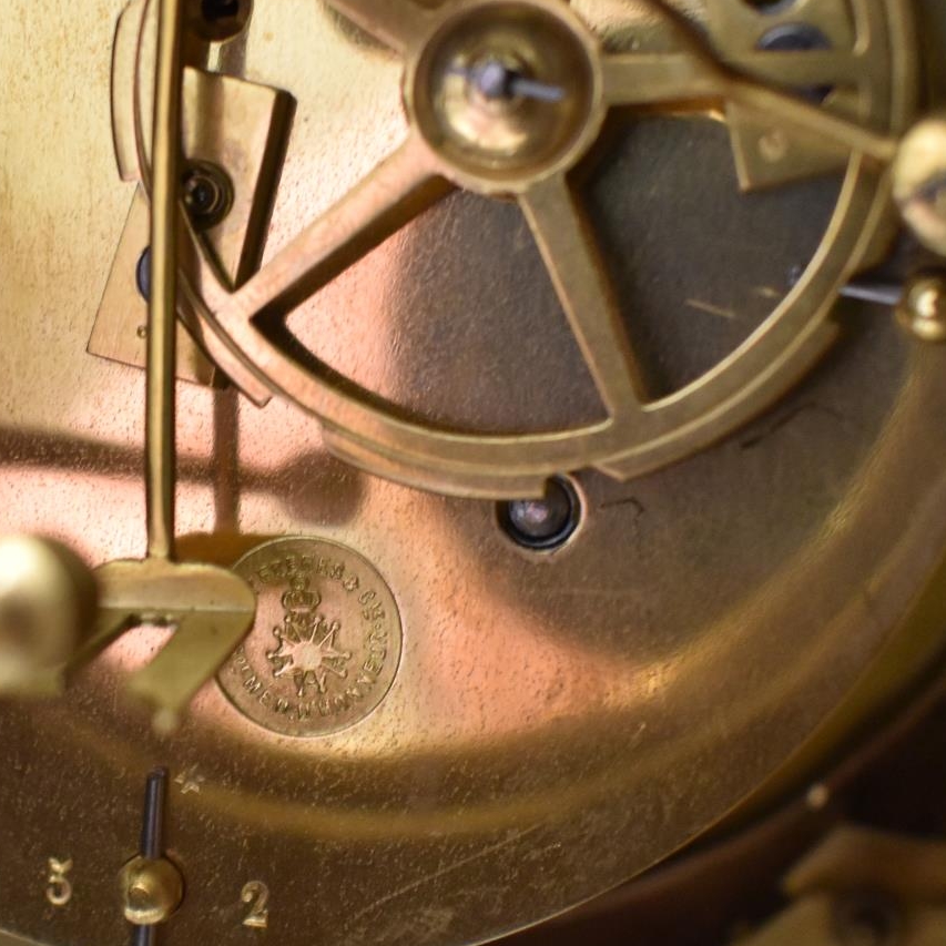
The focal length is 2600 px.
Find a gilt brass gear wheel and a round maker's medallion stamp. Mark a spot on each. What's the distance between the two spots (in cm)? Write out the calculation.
Gilt brass gear wheel: pixel (575, 81), depth ≈ 14.0 cm
Round maker's medallion stamp: pixel (314, 638), depth ≈ 15.2 cm
Difference in the image plane ≈ 3.3 cm
Depth difference = 15.2 - 14.0 = 1.2 cm
Distance = √(difference in the image plane² + depth difference²) = √(3.3² + 1.2²) = 3.5 cm
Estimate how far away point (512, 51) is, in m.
0.139
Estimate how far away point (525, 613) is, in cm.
15.1
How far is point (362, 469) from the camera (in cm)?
15.1
